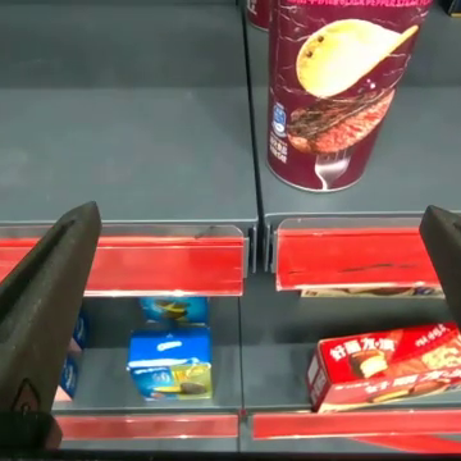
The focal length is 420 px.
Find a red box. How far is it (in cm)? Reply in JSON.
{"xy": [391, 365], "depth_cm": 47.2}
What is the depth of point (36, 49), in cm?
35.8
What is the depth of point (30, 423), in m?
0.062
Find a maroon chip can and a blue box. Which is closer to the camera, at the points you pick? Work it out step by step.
Maroon chip can: pixel (342, 40), depth ≈ 18.3 cm
Blue box: pixel (168, 359), depth ≈ 45.2 cm
Compare the depths: 18.3 < 45.2
Closer to the camera: maroon chip can
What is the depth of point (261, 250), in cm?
25.0
